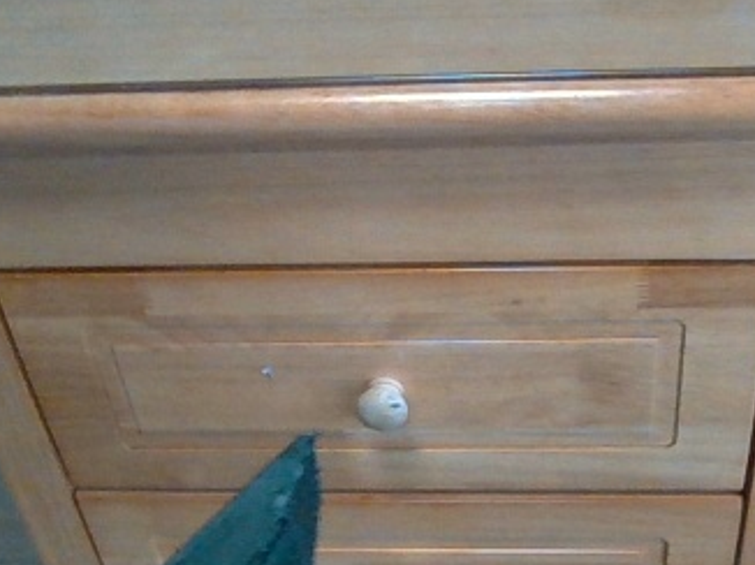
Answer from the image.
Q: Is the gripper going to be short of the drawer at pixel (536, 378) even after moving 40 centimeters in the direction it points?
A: No.
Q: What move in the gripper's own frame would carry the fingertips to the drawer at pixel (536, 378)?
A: The fingertips will meet the drawer at pixel (536, 378) after a gripper-frame move of 1.7 centimeters right, 21.2 centimeters down and 28.7 centimeters forward.
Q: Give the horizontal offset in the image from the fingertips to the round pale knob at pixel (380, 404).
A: Centering the tool tip on the round pale knob at pixel (380, 404) calls for a sideways translation of 5.8 centimeters left.
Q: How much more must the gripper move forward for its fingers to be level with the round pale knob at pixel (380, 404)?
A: The approach depth from the fingertips to the round pale knob at pixel (380, 404) is about 27.1 centimeters.
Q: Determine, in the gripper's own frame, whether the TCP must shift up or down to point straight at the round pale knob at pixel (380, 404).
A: To aim directly at the round pale knob at pixel (380, 404), the end effector must shift, in its own frame, down.
